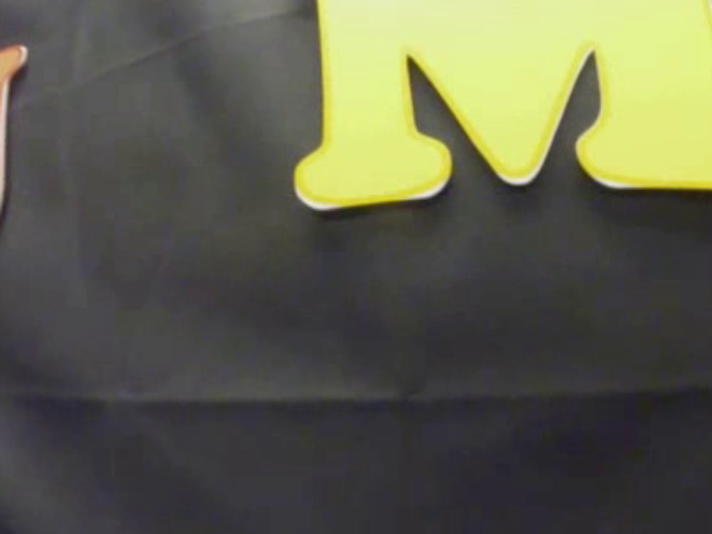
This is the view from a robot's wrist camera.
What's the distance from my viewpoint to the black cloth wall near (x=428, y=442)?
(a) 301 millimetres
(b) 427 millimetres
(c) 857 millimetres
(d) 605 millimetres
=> b
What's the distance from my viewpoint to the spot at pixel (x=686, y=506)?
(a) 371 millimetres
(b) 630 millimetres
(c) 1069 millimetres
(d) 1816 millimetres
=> a
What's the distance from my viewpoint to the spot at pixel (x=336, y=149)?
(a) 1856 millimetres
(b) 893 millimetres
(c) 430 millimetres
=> c
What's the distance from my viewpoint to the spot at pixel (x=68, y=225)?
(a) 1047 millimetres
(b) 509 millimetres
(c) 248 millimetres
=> b
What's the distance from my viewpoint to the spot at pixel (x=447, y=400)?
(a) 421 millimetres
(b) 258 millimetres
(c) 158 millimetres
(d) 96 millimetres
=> a
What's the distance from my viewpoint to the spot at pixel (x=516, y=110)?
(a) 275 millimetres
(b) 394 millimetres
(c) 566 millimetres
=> b
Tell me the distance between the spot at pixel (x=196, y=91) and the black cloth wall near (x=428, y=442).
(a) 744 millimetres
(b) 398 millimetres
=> b
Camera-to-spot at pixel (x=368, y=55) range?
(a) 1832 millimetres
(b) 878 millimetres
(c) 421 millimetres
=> c
